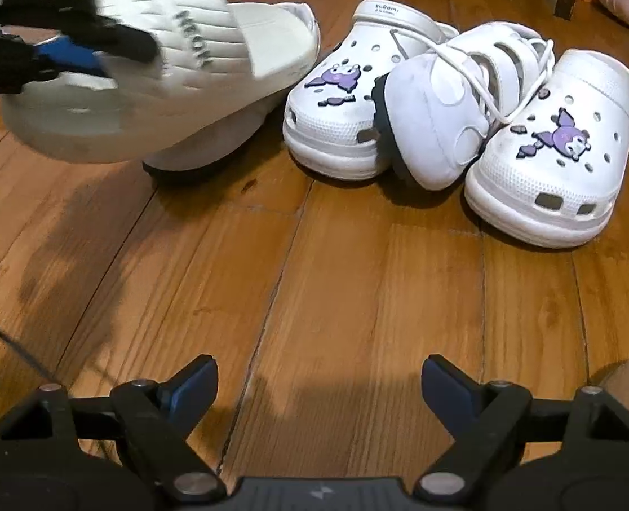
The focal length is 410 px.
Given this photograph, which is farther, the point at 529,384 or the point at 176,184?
the point at 176,184

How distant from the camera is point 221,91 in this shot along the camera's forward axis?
9.66 inches

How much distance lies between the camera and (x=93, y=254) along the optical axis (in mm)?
311

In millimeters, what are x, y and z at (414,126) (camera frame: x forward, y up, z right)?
(252, 82, 63)

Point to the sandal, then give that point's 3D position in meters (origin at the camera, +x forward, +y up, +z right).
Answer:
(182, 65), at (0.214, 0.108, -0.075)

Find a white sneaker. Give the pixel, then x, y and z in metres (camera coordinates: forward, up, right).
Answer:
(459, 110), at (0.257, 0.097, 0.096)

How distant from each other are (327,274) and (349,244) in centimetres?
3.0

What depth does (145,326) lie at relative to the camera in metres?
0.27

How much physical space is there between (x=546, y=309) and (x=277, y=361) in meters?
0.18

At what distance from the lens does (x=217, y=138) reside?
0.32 meters

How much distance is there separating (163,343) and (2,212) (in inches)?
11.09

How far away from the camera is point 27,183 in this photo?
0.39m

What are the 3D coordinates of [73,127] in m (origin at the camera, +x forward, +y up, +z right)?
(0.218, 0.078, -0.146)

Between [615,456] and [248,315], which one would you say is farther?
[248,315]

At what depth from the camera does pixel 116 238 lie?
0.32m

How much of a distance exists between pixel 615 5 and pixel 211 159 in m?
0.94

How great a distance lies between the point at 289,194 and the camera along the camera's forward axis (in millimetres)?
335

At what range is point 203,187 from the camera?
0.35 meters

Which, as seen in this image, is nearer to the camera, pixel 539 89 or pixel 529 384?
pixel 529 384

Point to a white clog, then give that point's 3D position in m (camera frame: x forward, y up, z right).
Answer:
(357, 98), at (0.297, 0.116, 0.032)
